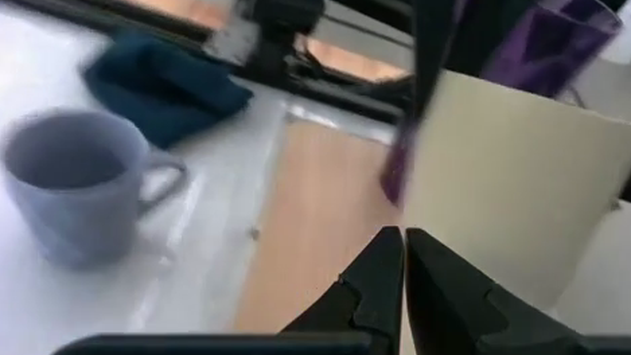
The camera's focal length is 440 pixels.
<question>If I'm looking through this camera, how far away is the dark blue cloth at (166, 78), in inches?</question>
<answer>Around 19.3 in.</answer>
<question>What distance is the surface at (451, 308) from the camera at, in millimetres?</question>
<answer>Around 65 mm.</answer>
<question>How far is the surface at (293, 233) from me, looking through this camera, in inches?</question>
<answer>Around 10.6 in.</answer>
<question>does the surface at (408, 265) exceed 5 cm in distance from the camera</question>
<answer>Yes.</answer>
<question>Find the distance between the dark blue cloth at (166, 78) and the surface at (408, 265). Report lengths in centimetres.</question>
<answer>Around 45.7 cm.</answer>
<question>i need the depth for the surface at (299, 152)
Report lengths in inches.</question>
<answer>Around 12.3 in.</answer>
